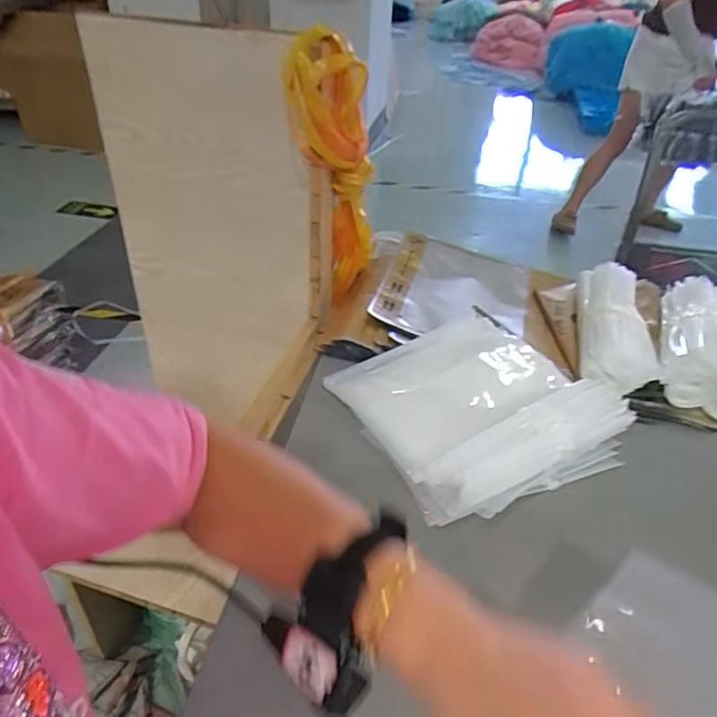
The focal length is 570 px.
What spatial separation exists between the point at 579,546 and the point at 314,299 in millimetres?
436

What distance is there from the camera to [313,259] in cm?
73.5

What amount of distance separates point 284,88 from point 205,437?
15.64 inches

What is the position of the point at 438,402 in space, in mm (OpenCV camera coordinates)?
(93, 50, 657)

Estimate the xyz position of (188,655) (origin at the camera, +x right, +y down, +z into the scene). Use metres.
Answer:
(-0.269, 0.469, 0.899)

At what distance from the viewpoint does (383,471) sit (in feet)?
1.95

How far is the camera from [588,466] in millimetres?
599

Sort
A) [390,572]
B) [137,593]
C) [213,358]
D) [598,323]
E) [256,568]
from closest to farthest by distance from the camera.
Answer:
[390,572] → [256,568] → [598,323] → [137,593] → [213,358]

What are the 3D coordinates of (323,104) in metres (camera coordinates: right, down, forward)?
(-0.037, -0.266, 0.598)

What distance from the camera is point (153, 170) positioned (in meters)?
0.77

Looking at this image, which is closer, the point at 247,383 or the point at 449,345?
the point at 449,345

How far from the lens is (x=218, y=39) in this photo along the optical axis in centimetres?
56.9

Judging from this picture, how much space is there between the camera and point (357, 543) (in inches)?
13.17

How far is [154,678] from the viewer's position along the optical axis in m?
1.03

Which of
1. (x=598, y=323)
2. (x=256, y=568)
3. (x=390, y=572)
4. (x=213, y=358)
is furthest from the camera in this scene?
(x=213, y=358)

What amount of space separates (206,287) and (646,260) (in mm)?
1043

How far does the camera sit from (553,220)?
108.78 inches

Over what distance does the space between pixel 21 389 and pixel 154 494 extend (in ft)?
0.31

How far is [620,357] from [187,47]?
1.887ft

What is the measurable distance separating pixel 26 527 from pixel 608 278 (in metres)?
0.81

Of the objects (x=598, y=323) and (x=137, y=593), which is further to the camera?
(x=137, y=593)

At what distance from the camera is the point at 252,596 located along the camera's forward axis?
1.197 feet

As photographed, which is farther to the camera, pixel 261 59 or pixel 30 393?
pixel 261 59
